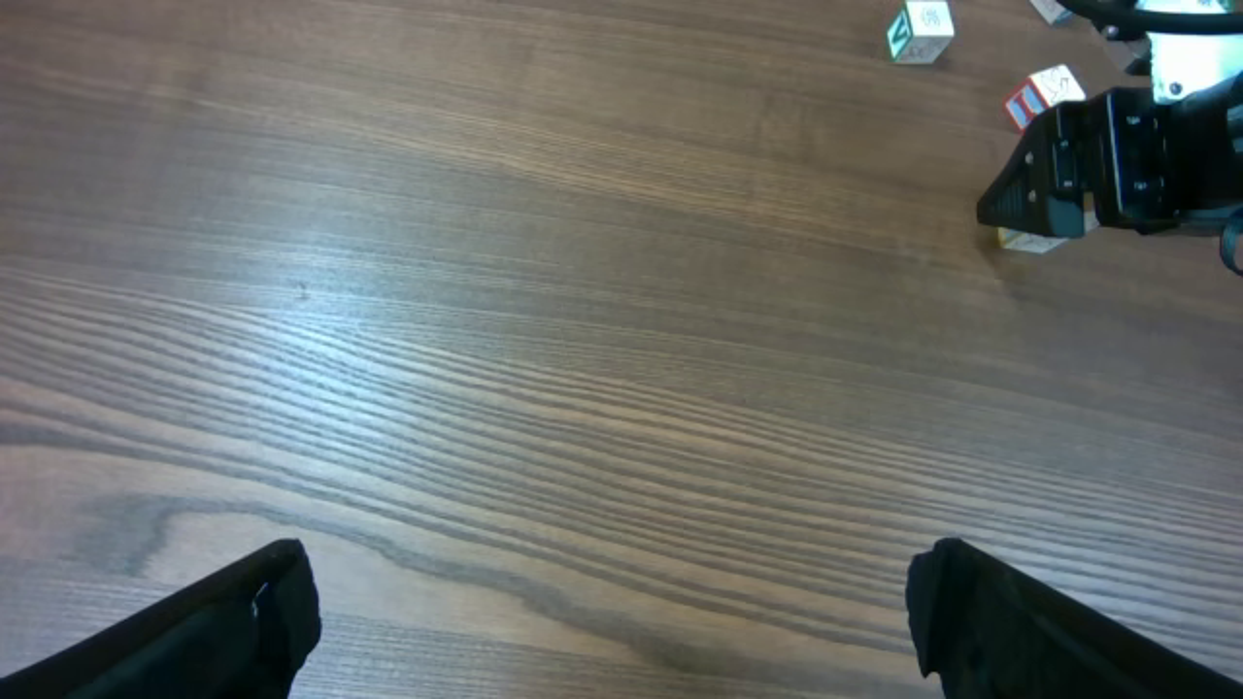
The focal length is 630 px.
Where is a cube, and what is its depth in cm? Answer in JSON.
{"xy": [921, 30], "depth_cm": 42.7}
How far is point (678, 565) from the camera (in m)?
0.35
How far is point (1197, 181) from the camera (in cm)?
29.0
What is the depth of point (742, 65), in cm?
44.3
